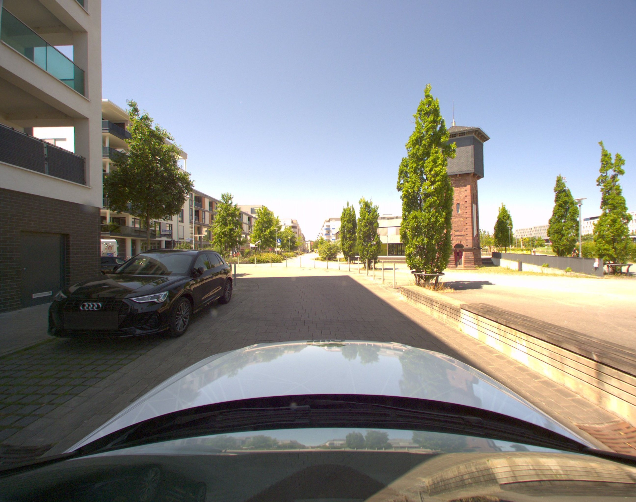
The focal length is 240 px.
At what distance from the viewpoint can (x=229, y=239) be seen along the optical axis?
2957cm

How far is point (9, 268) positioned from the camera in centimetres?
581

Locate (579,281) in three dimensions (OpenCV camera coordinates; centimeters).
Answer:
(1175, 144, 1087)

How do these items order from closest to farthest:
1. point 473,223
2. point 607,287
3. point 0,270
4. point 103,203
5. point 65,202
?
point 0,270 → point 65,202 → point 103,203 → point 607,287 → point 473,223

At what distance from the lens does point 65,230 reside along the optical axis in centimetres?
716

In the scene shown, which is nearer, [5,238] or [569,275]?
[5,238]

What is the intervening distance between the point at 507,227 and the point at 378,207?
98.3 feet

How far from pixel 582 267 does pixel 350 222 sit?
1775cm

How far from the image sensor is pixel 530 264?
21514mm

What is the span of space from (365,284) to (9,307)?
34.4ft

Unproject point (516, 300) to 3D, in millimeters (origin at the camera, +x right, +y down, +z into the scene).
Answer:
(5921, 1531, 7265)

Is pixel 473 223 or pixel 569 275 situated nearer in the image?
pixel 569 275

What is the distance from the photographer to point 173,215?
14353 millimetres

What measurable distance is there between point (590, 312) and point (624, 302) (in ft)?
7.82

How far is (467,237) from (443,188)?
25887 millimetres

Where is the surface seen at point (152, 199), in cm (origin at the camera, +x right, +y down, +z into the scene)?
(-924, -268, 1295)

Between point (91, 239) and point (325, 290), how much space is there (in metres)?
8.11

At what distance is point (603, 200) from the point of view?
13.0 m

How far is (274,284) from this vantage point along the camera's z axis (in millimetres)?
10945

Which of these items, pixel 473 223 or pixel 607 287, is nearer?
pixel 607 287

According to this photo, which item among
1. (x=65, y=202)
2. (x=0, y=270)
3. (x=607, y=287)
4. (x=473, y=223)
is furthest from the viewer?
(x=473, y=223)

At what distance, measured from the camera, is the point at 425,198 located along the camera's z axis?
8.54 m

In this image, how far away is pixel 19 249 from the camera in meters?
6.00
